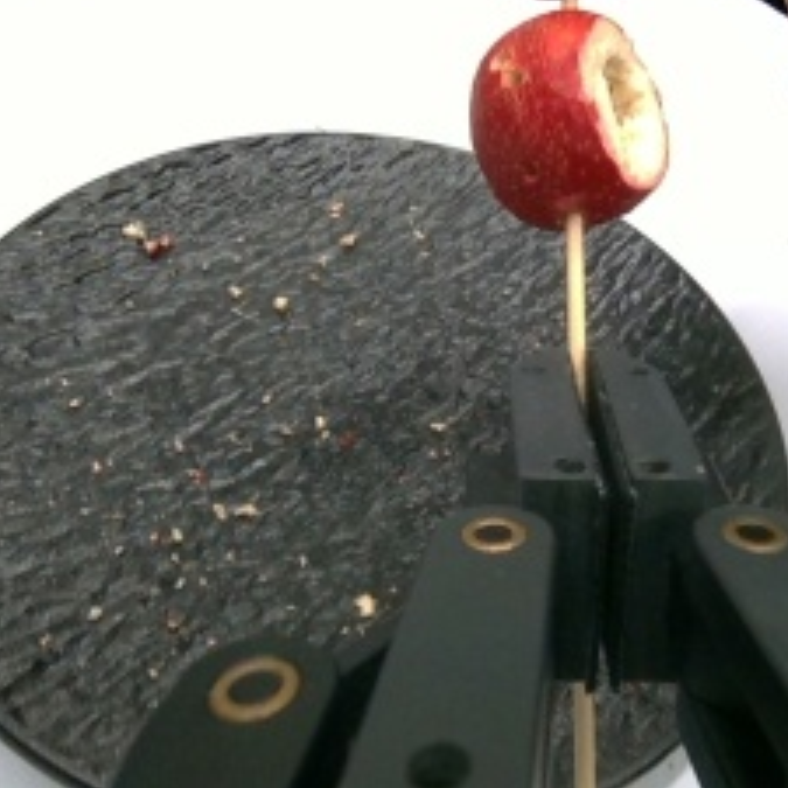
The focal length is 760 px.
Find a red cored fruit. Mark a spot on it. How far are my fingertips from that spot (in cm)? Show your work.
Where the fingertips would meet: at (566, 422), depth ≈ 11.4 cm
Red cored fruit: at (565, 99), depth ≈ 9.5 cm
Forward = object depth - fingertip depth = 9.5 - 11.4 = -1.9 cm
Right of the fingertips ≈ -0.2 cm
Down from the fingertips ≈ -4.1 cm
Straight-line distance = √(forward² + right² + down²) = √((-1.9)² + (-0.2)² + (-4.1)²) = 4.5 cm
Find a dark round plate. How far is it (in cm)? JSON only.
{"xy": [173, 453], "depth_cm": 17.4}
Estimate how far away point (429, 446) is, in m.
0.193
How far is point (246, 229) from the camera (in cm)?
22.4
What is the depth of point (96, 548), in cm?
15.2
